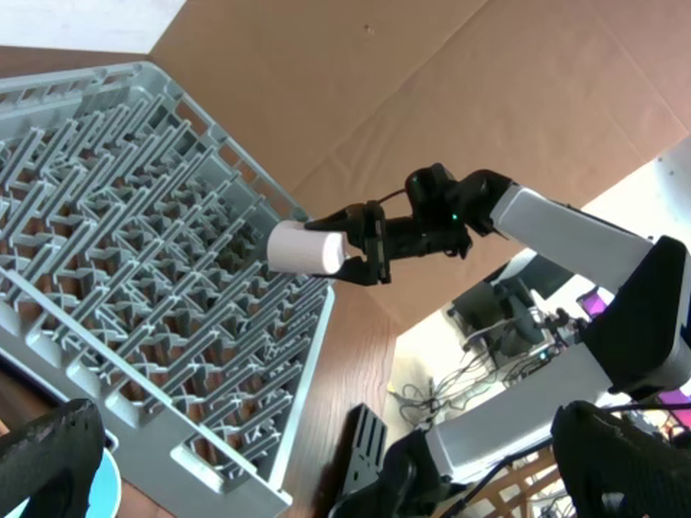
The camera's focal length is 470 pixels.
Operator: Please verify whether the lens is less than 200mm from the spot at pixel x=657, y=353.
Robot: no
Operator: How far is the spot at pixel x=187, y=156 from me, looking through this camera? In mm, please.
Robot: 759mm
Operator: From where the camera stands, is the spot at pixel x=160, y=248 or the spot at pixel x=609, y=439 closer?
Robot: the spot at pixel x=609, y=439
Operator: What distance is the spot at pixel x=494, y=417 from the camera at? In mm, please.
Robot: 464mm
